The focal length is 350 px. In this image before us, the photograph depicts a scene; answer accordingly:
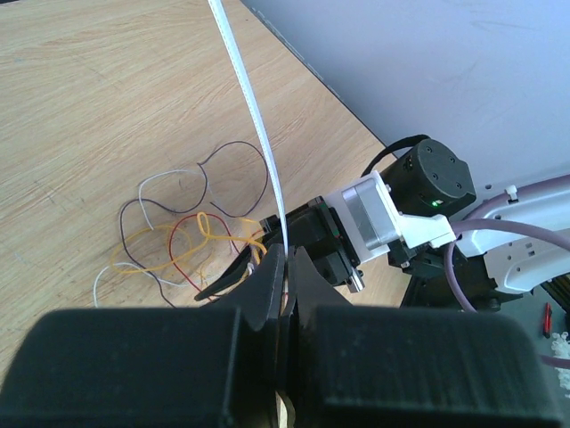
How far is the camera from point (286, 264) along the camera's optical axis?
0.384 ft

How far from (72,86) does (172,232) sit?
231mm

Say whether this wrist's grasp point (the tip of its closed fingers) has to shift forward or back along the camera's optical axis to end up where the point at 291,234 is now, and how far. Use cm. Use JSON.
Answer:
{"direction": "forward", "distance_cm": 12.2}

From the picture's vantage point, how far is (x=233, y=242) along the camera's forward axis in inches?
18.53

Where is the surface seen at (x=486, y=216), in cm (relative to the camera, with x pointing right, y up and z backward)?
(19.3, -0.1, -33.1)

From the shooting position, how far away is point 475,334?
0.032 metres

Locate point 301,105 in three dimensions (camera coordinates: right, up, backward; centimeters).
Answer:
(3.1, 20.9, -66.5)

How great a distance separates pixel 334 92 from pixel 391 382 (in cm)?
85.0

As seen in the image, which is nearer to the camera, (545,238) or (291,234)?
(291,234)

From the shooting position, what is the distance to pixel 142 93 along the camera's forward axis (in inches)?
19.60

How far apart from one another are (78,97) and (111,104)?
0.127 feet

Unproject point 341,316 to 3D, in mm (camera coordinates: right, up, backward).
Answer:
(6, -10, -34)

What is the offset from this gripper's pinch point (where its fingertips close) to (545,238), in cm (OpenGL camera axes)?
(24.5, -0.4, -16.6)

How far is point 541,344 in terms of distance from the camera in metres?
0.718

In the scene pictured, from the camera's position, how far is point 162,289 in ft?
1.313

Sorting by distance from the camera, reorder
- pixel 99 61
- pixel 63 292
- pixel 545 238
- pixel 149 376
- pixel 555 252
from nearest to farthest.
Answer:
pixel 149 376 < pixel 545 238 < pixel 63 292 < pixel 555 252 < pixel 99 61

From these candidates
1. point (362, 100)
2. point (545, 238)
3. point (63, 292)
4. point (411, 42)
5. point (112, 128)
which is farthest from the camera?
point (362, 100)

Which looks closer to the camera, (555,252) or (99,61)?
(555,252)

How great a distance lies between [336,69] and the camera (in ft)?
2.558

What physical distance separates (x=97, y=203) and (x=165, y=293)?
131 millimetres

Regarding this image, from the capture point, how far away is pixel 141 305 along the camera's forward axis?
0.383 metres

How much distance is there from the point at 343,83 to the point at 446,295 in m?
0.506

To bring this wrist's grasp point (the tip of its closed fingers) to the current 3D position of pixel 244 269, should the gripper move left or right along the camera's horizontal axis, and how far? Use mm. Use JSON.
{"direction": "left", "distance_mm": 27}

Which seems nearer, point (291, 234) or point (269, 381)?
point (269, 381)

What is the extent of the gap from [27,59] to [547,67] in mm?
789

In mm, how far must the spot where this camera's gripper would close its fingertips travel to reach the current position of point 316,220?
117

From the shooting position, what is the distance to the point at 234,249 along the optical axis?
0.468m
